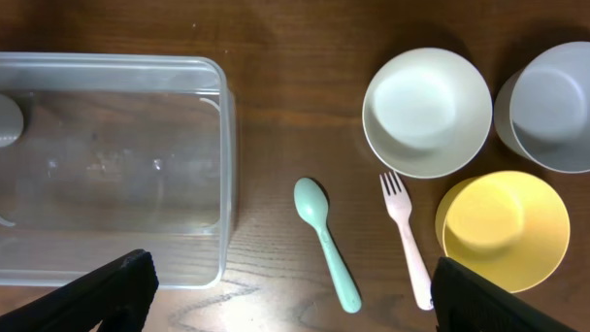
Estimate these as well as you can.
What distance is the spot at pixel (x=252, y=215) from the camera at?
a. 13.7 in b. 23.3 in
a
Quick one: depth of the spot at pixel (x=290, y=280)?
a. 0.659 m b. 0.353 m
b
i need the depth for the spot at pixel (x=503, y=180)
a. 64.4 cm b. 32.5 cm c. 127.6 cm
b
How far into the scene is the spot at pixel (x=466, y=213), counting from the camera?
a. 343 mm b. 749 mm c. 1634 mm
a
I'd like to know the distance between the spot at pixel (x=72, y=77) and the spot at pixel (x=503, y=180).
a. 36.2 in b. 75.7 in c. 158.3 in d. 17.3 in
d
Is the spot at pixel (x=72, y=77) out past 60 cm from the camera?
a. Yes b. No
b
